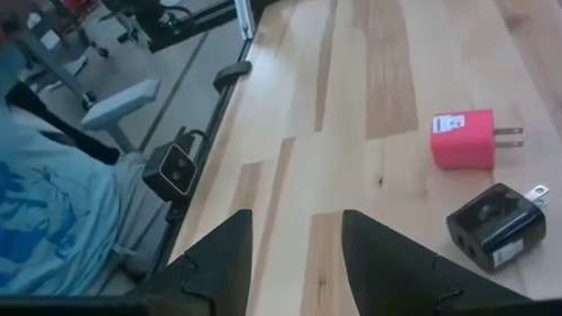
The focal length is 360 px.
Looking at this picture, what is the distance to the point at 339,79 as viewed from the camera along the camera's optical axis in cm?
41.5

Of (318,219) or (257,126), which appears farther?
(257,126)

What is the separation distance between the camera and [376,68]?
0.40 m

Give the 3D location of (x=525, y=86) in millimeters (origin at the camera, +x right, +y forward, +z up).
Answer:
(194, 297, 57)

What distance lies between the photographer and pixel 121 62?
133.34 inches

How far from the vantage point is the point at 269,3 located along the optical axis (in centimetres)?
67.2

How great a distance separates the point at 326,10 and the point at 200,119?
249mm

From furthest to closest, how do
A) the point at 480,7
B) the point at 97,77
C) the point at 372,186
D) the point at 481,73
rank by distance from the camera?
the point at 97,77, the point at 480,7, the point at 481,73, the point at 372,186

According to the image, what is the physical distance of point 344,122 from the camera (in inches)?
14.24

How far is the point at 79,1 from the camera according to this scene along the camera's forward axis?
3766 millimetres

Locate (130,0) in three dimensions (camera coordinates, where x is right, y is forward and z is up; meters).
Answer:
(-0.307, 0.728, 0.322)

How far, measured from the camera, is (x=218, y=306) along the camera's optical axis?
0.06 metres

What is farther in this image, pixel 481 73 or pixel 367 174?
pixel 481 73

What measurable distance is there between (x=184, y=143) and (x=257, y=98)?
0.12 meters

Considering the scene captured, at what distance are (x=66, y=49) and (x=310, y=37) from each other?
3.97 metres

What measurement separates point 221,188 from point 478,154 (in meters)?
0.23

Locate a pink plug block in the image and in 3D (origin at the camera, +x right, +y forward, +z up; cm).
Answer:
(463, 138), at (12.3, 25.2, 1.3)

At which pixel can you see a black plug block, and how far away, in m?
(495,225), 0.203 m

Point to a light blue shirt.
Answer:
(5,213)

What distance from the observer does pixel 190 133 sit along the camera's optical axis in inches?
16.91
